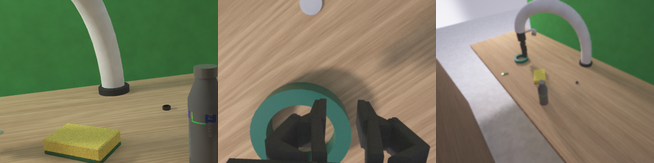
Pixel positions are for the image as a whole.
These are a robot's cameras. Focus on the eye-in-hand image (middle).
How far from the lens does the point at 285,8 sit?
190 mm

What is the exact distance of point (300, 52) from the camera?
203 millimetres

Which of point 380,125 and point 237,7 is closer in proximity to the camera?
point 380,125

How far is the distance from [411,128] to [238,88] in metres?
0.211

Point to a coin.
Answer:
(310,6)

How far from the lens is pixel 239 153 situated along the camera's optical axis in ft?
0.796

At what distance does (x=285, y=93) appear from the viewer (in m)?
0.192

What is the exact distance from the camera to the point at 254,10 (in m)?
0.190

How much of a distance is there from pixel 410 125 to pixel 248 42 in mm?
210

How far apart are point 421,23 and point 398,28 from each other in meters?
0.024

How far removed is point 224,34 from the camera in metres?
0.198

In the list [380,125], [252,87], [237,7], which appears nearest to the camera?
[380,125]

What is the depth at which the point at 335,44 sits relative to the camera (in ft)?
0.657

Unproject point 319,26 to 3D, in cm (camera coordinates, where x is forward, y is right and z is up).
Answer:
(19.5, -0.8, 5.7)

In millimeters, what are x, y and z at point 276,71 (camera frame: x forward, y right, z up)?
(209, -56, 11)

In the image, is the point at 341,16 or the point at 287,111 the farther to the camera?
the point at 287,111

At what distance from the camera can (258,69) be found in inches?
8.22

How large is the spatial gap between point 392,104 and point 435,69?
6.1 centimetres
